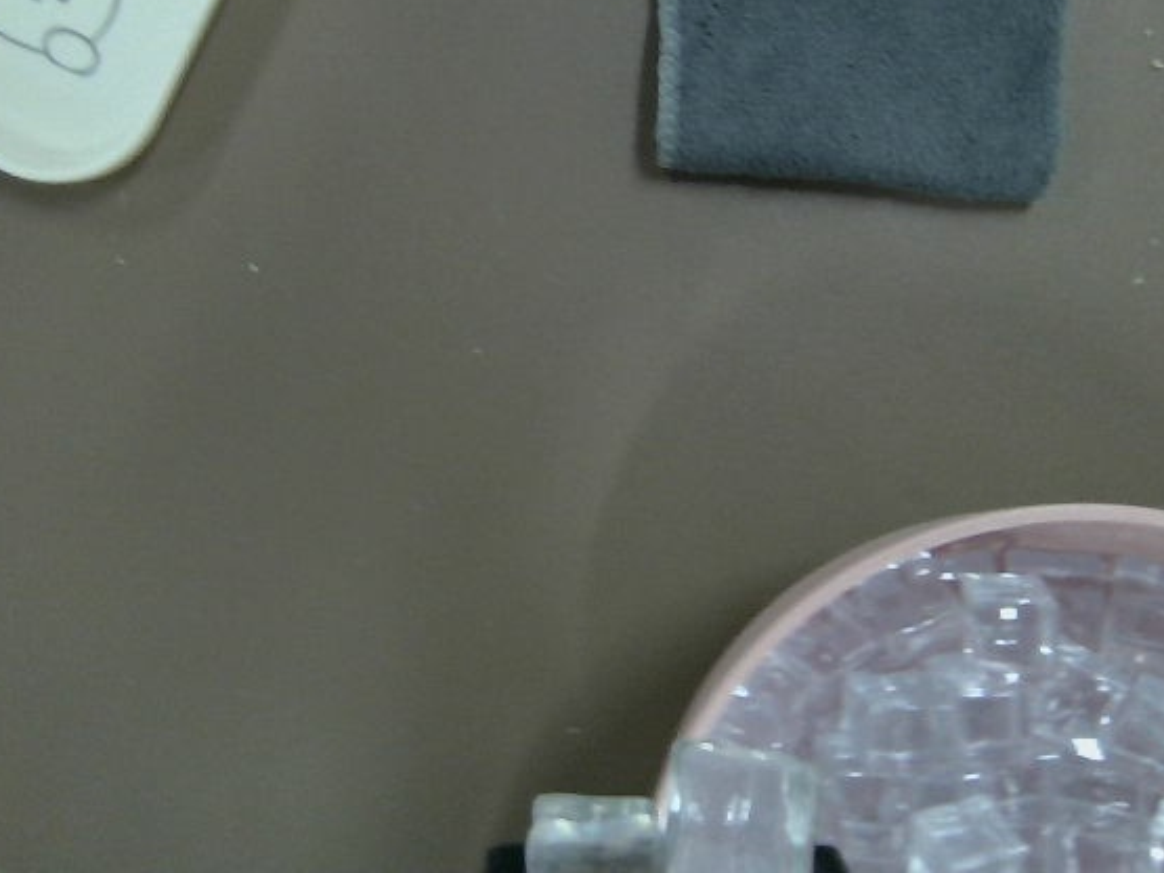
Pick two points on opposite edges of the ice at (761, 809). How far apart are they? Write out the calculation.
Real size ≈ 2.0 cm
Edges: (670, 806), (815, 812)
Size in the image = √((815 − 670)² + (812 − 806)²) = 145 px
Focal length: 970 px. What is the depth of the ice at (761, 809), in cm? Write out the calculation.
Distance = focal length × real size ÷ size in the image = 970 × 2.0 ÷ 145 = 13.4 cm
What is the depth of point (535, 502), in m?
0.307
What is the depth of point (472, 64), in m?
0.306
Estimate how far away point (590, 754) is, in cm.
30.6
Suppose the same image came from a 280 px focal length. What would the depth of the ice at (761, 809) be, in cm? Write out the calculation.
Distance = focal length × real size ÷ size in the image = 280 × 2.0 ÷ 145 = 3.9 cm
